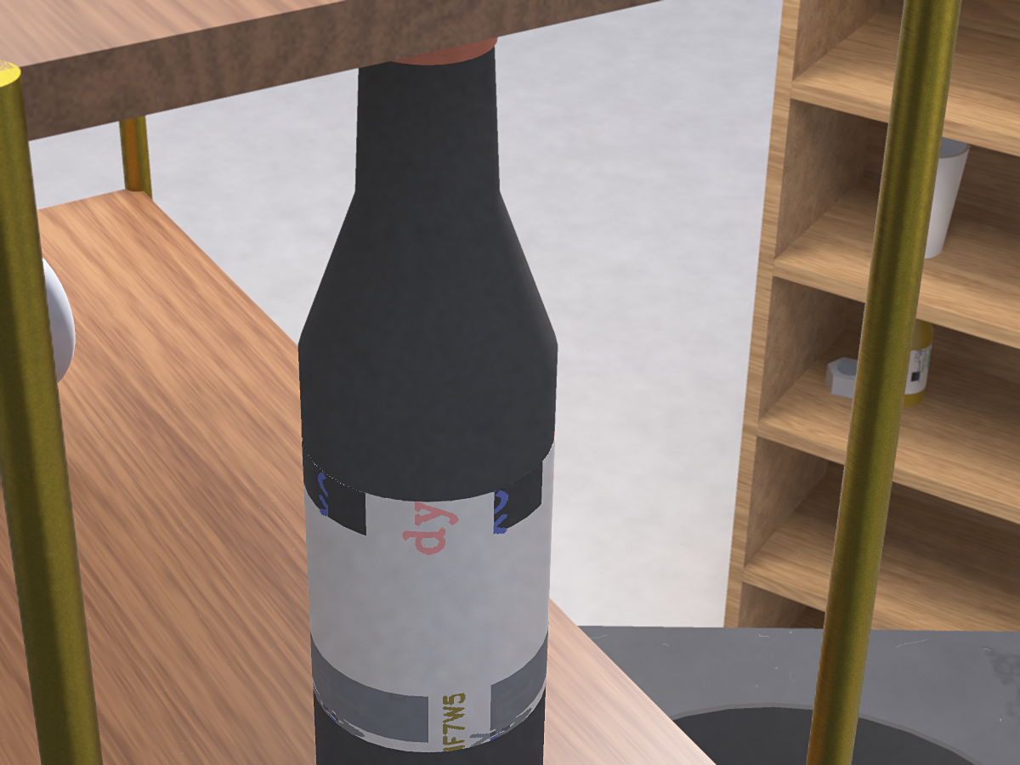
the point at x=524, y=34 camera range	3654mm
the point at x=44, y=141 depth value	3246mm
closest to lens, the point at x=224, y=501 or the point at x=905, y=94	the point at x=905, y=94
